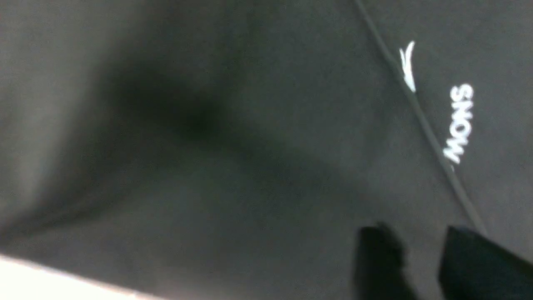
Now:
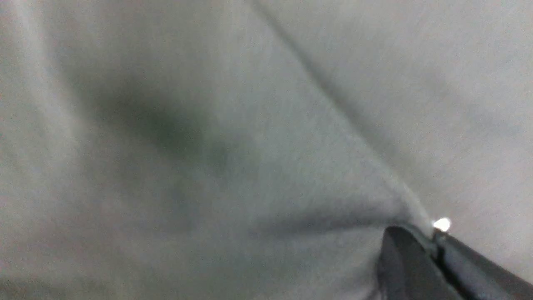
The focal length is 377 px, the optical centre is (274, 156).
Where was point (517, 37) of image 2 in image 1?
out of view
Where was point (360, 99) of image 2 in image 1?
out of view
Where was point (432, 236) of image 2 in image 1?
on the gripper
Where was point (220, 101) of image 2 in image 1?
out of view
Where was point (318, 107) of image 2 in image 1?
out of view
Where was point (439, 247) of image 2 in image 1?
on the gripper
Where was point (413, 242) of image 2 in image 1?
on the gripper
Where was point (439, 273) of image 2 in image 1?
on the gripper
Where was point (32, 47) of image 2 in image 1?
out of view
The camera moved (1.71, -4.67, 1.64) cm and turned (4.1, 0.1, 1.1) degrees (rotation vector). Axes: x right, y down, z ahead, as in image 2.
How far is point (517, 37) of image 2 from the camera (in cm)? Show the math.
In image 1: out of view, so can't triangulate
Depth by eye ≈ 13.3 cm
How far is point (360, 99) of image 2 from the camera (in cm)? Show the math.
In image 1: out of view, so can't triangulate
Depth by eye ≈ 14.0 cm
